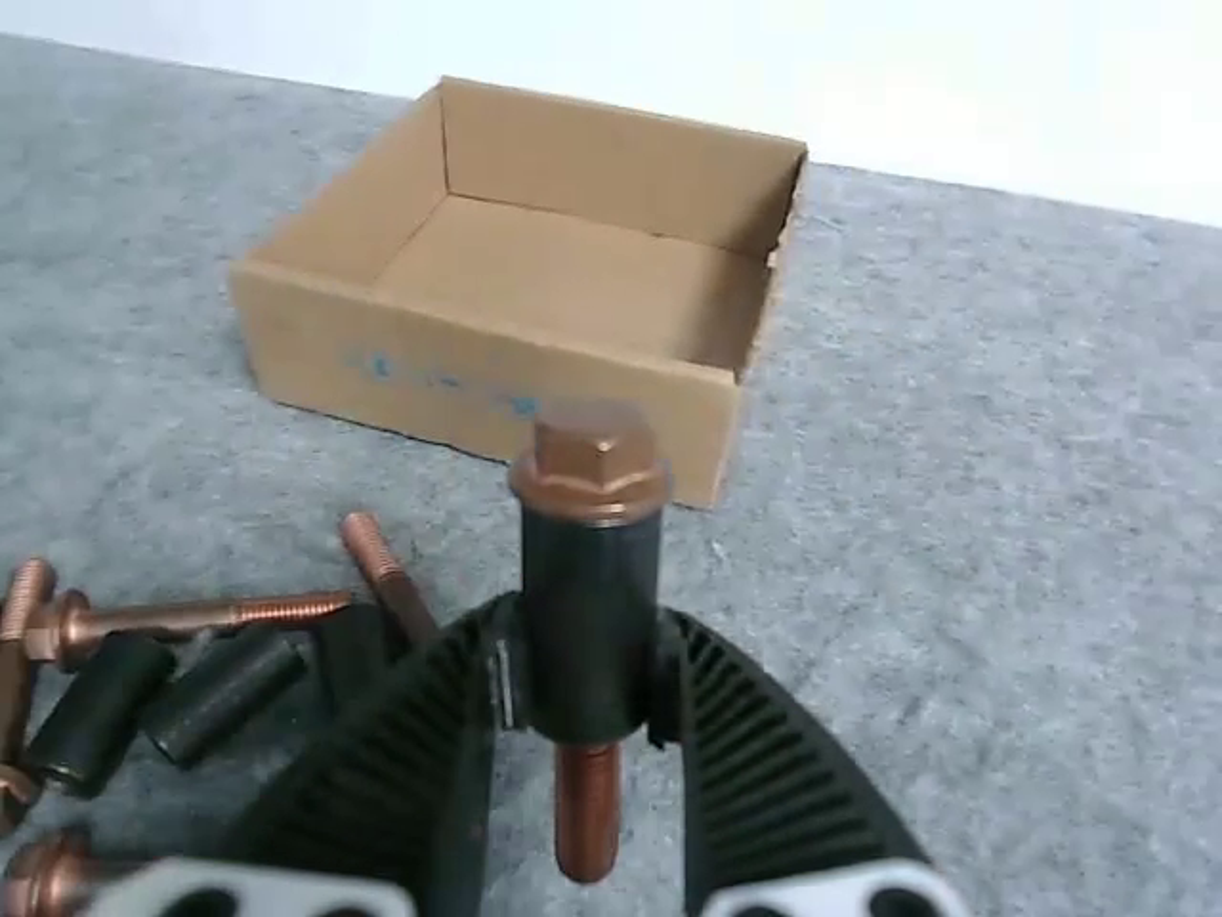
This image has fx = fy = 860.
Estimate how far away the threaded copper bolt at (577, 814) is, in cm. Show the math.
Physical size ≈ 1.0 cm
Opposite edges: (554, 814), (619, 814)
Size in pixels = 619 − 554 = 65 px
Depth = focal length × physical size ÷ size in pixels = 860 × 1.0 ÷ 65 = 13.2 cm
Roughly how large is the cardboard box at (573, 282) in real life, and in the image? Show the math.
Physical size ≈ 16.6 cm
Opposite edges: (293, 216), (758, 326)
Size in pixels = √((758 − 293)² + (326 − 216)²) = 478 px
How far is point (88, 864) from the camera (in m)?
0.173
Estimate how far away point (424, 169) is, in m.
0.348
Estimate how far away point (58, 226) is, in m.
0.345
